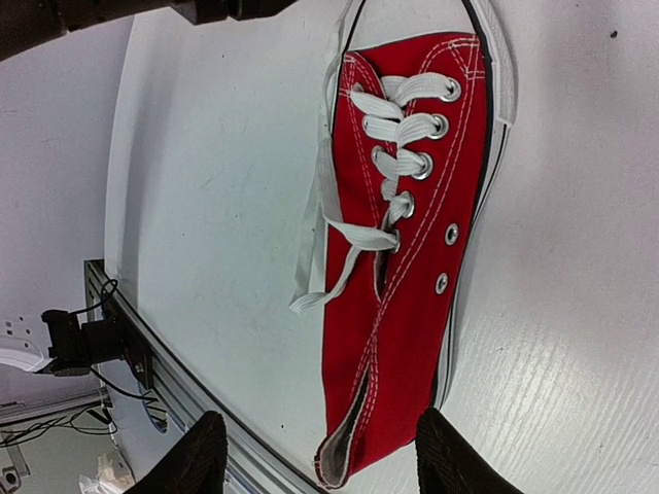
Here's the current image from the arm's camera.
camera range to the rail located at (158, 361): 402 millimeters.
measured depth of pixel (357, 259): 155 millimeters.
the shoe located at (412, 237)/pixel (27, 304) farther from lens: Pixel (27, 304).
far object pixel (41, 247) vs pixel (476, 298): Pixel (41, 247).
